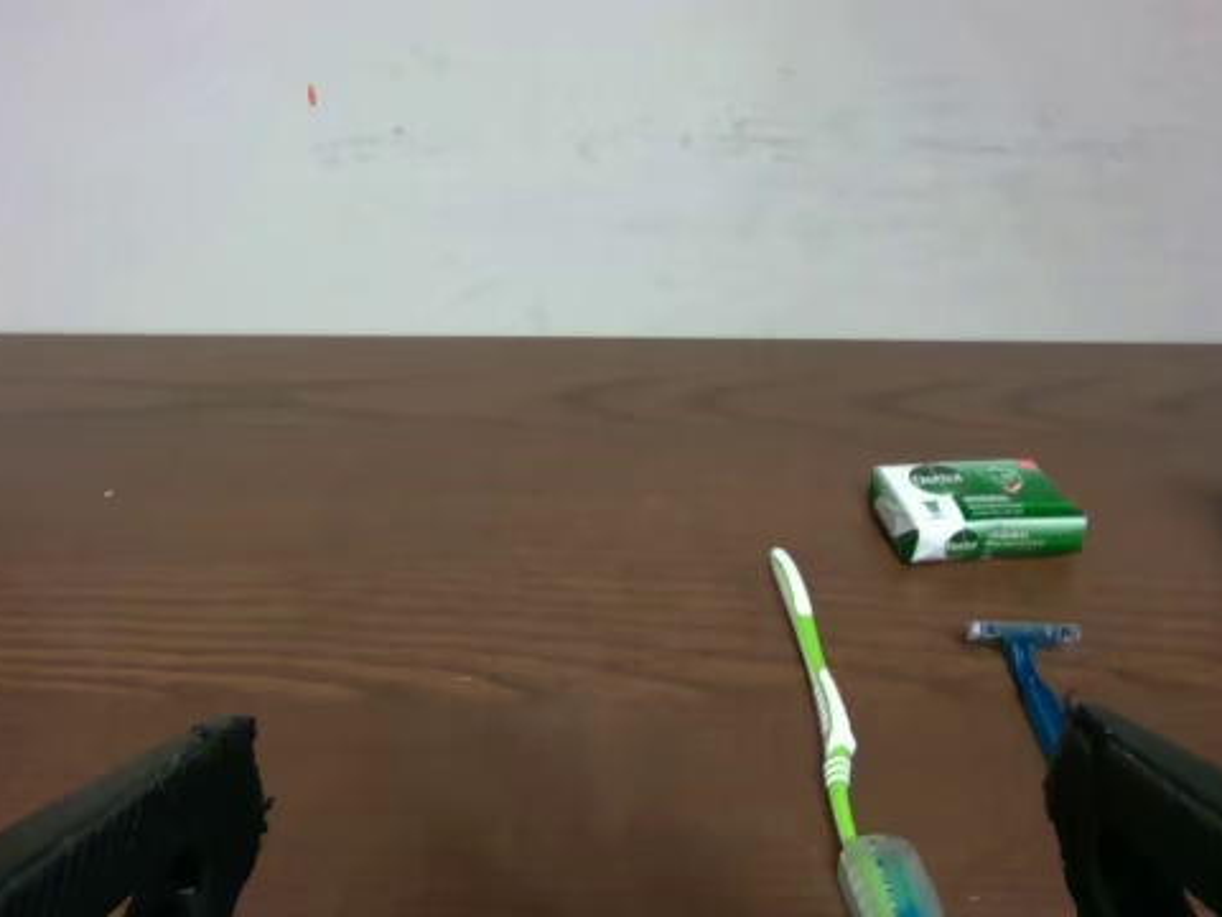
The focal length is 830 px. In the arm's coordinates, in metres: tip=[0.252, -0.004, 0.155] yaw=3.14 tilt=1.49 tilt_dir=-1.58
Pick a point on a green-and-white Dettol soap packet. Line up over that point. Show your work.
Green-and-white Dettol soap packet: pixel (966, 510)
Spot straight below the gripper: below the image
Gap right in the image: about 0.158 m
Gap up in the image: about 0.252 m
Image right, in the arm's axes = (cos(yaw), sin(yaw)) = (cos(3.14), sin(3.14)) = (-1.000, 0.002)
Image up, in the arm's axes = (-sin(yaw), cos(yaw)) = (-0.002, -1.000)
Move = gap right * image right + gap up * image up = 0.158 * (-1.000, 0.002) + 0.252 * (-0.002, -1.000) = (-0.159, -0.252) m
Target = tip + move = (0.252, -0.004) + (-0.159, -0.252) = (0.093, -0.256) m
Length of the move = sqrt((-0.159)^2 + (-0.252)^2) = 0.298 m
Lined up before moving (within 0.02 m)? 0.298 >= 0.02, so no
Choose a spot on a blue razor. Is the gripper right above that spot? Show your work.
Blue razor: pixel (1022, 635)
Spot straight below the gripper: below the image
Gap right in the image: about 0.164 m
Gap up in the image: about 0.188 m
Image right, in the arm's axes = (cos(yaw), sin(yaw)) = (cos(3.14), sin(3.14)) = (-1.000, 0.002)
Image up, in the arm's axes = (-sin(yaw), cos(yaw)) = (-0.002, -1.000)
Move = gap right * image right + gap up * image up = 0.164 * (-1.000, 0.002) + 0.188 * (-0.002, -1.000) = (-0.164, -0.188) m
Target = tip + move = (0.252, -0.004) + (-0.164, -0.188) = (0.088, -0.192) m
Length of the move = sqrt((-0.164)^2 + (-0.188)^2) = 0.249 m
Lined up (within 0.02 m)? 0.249 >= 0.02, so no
